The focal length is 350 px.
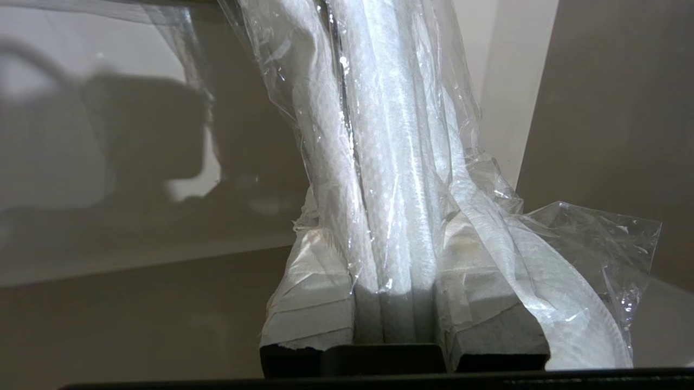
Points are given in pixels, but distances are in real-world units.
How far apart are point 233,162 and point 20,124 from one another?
258 mm

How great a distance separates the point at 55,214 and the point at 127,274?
0.412ft

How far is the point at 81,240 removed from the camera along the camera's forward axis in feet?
1.656

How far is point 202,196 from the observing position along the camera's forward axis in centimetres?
55.1

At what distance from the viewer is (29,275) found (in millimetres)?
487

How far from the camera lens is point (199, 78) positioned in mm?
495

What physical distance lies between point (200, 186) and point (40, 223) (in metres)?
0.211

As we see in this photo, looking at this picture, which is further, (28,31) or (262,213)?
(262,213)

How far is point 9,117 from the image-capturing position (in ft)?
1.402

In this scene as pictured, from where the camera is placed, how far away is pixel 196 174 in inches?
21.14

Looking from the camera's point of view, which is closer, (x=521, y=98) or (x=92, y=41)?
(x=92, y=41)

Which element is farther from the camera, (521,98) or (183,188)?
(521,98)

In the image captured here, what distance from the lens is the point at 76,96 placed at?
0.446 meters

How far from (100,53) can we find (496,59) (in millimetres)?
645

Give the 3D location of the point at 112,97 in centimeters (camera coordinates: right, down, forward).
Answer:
(-31.7, -12.9, 46.2)

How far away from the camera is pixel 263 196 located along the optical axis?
592 millimetres

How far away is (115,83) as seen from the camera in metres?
0.458

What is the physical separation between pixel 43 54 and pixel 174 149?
178 millimetres

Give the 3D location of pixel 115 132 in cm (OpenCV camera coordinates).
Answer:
(-32.3, -8.5, 47.6)

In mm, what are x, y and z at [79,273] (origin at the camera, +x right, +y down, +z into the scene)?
(-400, 115, 511)

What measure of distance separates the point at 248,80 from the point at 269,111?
0.177ft
